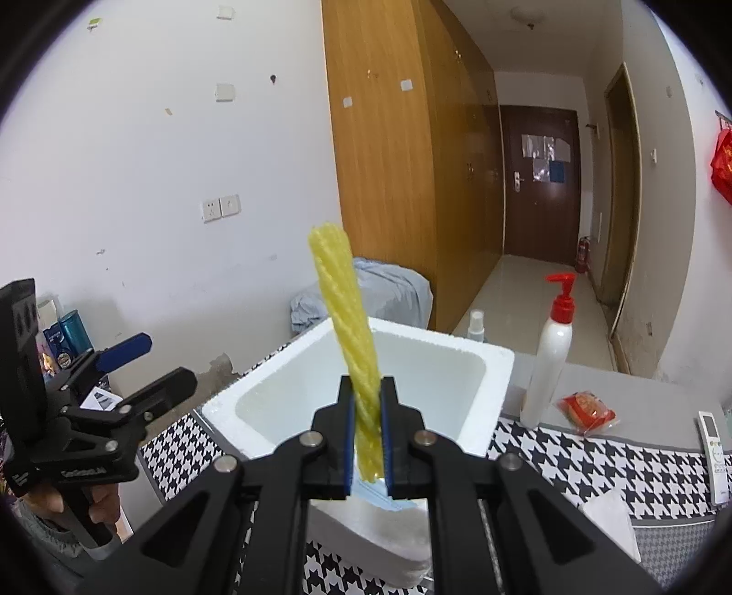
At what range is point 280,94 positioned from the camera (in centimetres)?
101.8

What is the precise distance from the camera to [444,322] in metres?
1.705

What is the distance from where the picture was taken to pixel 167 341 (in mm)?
895

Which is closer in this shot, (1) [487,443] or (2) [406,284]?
(1) [487,443]

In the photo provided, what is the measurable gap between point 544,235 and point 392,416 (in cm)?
383.1

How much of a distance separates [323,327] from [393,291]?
41.59 inches

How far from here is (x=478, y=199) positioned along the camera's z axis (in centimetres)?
196.7

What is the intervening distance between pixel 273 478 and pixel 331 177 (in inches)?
63.62

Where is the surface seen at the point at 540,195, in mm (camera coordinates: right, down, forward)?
(2176, -1459, 2805)

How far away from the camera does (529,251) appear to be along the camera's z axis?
3.202 metres

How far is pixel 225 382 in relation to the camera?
1.138 metres

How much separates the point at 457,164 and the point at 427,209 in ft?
1.597

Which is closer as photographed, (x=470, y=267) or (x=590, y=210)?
(x=470, y=267)

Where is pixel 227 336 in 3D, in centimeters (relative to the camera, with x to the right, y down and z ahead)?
(-61.7, 11.1, 113.7)

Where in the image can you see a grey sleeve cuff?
(41,532)

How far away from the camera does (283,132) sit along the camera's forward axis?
111.5cm

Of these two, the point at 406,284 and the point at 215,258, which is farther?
the point at 406,284

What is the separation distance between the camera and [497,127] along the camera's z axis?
2573 mm
